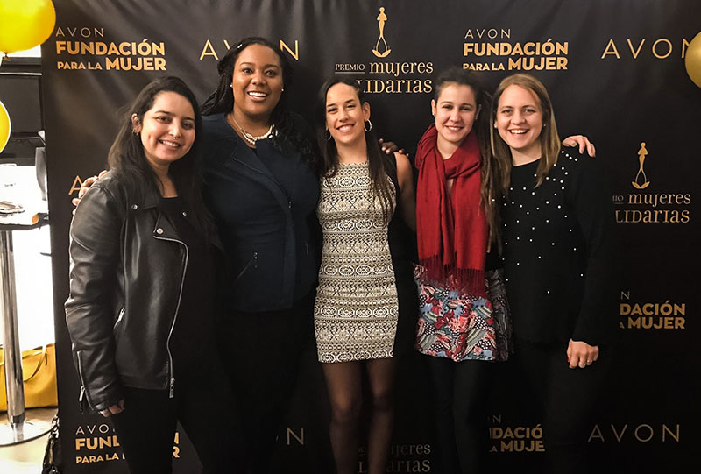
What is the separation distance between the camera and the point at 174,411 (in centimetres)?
216

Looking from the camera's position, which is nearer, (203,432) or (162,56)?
(203,432)

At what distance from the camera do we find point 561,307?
2.33 metres

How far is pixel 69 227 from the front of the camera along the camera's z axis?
8.71 feet

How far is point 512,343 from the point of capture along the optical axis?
8.34 ft

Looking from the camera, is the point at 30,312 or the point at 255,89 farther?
the point at 30,312

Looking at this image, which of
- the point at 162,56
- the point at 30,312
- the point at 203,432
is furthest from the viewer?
the point at 30,312

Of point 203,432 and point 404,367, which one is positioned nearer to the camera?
point 203,432

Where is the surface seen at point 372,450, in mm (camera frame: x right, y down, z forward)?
(97, 931, 2605)

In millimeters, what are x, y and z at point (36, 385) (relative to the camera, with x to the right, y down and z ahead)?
(-1782, 840, 3393)

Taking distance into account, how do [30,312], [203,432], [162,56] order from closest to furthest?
[203,432], [162,56], [30,312]

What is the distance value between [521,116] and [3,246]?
8.85 feet

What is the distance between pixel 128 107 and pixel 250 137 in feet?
1.82

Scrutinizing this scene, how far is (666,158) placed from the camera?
108 inches

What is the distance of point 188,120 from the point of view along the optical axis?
2.24m

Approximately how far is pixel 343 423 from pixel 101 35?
1.97 m

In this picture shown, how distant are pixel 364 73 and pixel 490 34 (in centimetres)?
58

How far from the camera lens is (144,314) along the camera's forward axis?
2139 mm

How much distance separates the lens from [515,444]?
2848mm

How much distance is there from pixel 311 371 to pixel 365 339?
450 mm

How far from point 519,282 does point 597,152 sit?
0.82 m

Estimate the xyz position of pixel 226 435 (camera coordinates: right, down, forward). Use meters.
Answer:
(-0.46, 0.75, 2.24)

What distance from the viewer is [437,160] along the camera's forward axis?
2486 mm
